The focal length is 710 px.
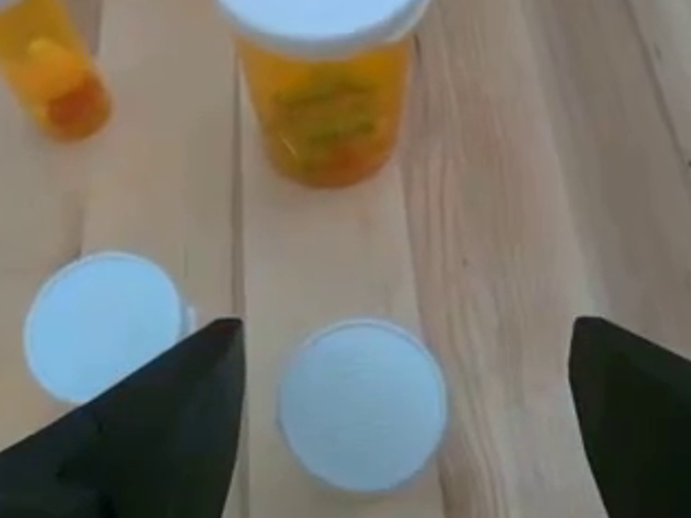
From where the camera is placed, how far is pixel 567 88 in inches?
8.14

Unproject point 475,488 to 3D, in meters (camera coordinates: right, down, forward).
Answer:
(0.029, 0.052, 0.165)

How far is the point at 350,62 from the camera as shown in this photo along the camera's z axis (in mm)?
140

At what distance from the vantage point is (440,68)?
21.0 centimetres

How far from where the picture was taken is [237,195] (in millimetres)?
194

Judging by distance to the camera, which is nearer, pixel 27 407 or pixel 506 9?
pixel 27 407

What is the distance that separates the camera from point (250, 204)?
0.193 m

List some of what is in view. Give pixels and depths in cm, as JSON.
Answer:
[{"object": "wide orange bottle", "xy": [320, 31], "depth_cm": 13.2}]

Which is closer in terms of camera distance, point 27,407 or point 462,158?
point 27,407

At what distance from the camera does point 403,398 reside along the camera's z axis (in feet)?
0.376

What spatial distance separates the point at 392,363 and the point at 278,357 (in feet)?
0.214

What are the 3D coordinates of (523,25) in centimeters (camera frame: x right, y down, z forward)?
(5.5, -7.2, 21.6)

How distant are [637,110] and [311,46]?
4.50 inches

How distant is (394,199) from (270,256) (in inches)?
1.46

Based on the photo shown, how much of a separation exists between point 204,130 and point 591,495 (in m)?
0.137

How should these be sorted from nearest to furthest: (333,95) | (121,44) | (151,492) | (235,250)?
(151,492) → (333,95) → (235,250) → (121,44)

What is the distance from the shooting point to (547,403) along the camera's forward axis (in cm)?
17.2

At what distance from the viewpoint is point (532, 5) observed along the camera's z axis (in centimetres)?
21.9
